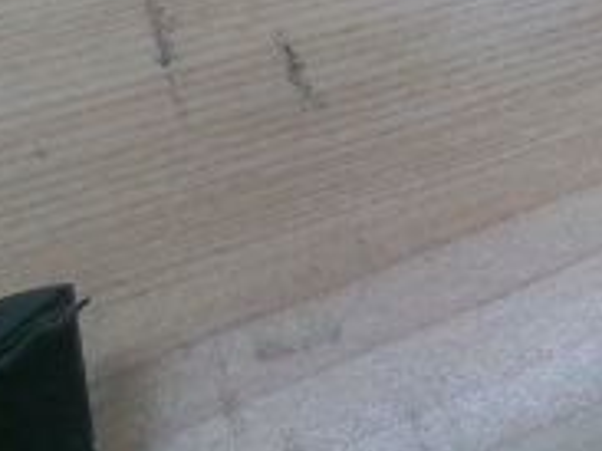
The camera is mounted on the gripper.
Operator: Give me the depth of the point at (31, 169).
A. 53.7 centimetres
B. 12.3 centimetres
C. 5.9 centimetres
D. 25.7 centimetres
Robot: B
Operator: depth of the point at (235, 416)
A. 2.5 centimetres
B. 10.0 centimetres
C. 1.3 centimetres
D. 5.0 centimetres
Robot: B
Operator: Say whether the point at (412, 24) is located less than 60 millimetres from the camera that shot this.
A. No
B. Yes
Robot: A
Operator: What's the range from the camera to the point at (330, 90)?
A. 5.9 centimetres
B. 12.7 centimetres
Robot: B
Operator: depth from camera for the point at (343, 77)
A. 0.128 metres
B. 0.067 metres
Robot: A
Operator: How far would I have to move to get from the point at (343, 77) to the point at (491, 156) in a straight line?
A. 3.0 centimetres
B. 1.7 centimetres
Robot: A
